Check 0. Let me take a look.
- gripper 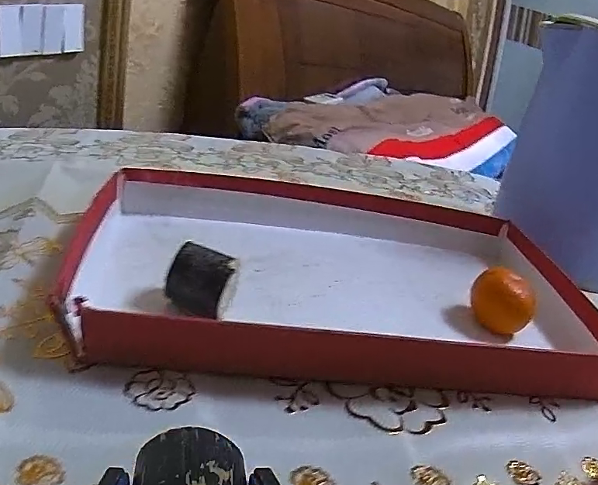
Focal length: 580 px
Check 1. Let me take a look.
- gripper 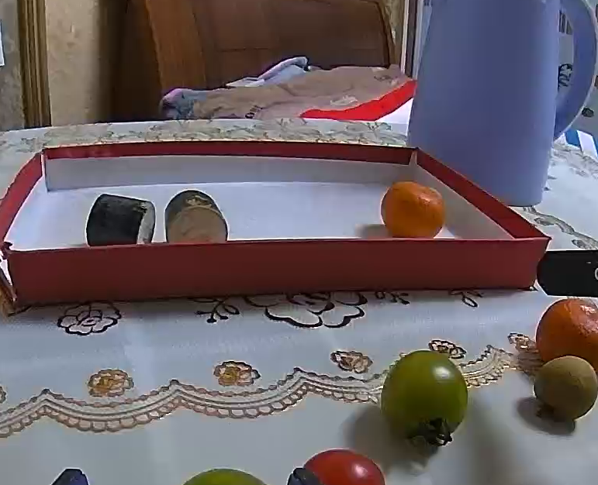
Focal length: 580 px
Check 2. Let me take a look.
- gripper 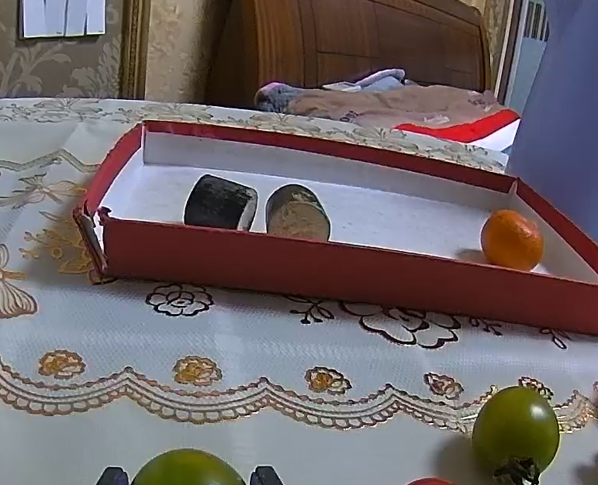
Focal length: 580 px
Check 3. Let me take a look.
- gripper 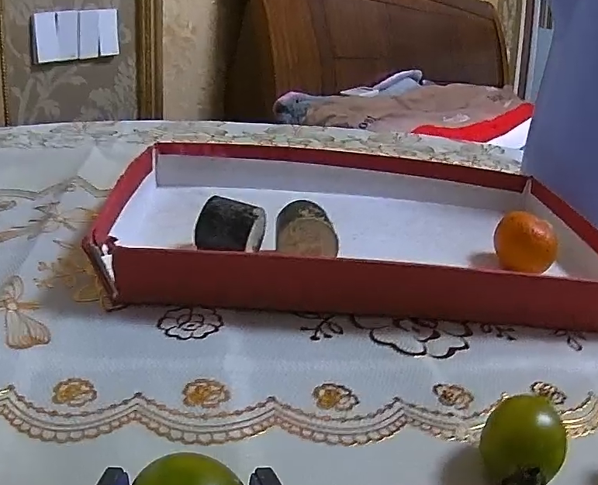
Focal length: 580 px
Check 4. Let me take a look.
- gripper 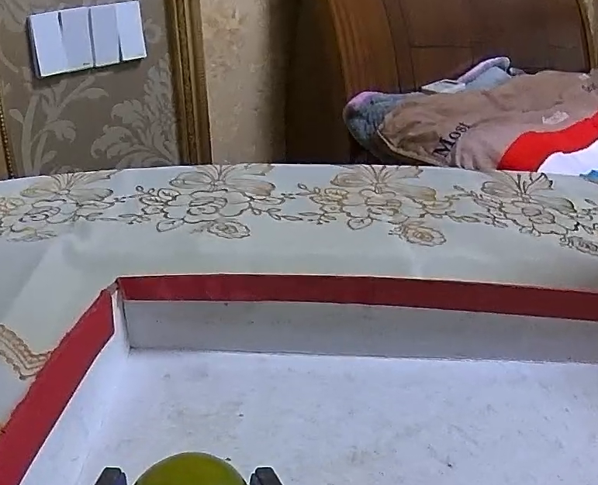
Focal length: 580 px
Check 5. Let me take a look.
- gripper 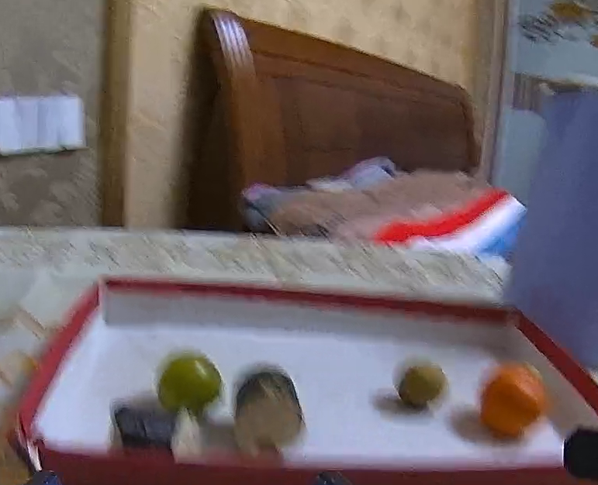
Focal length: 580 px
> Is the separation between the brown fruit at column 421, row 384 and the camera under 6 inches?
no
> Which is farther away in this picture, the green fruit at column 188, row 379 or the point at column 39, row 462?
My answer is the green fruit at column 188, row 379.
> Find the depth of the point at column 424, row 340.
I'd estimate 17.0 inches.
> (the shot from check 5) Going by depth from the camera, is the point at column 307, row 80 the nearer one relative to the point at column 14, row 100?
no
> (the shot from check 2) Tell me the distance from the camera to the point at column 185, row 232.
I'd say 10.3 inches.
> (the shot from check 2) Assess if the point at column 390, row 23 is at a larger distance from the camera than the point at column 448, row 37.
no
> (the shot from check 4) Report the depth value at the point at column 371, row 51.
Around 43.6 inches.
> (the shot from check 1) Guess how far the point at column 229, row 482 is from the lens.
Depth: 5.5 inches.
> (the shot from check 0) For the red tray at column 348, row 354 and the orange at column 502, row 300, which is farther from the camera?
The orange is deeper.
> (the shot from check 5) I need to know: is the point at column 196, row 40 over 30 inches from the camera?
yes
